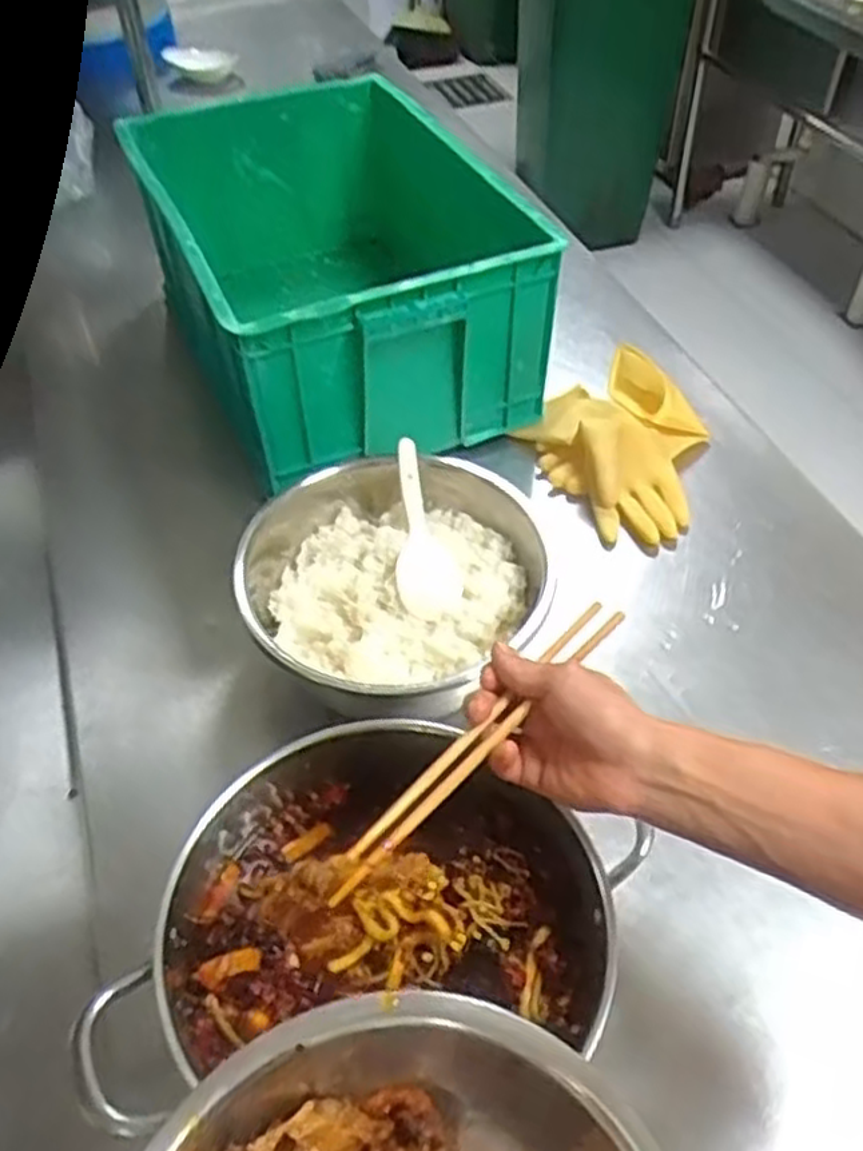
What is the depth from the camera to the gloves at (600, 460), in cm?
98.4
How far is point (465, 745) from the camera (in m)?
0.541
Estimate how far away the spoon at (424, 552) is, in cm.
81.9
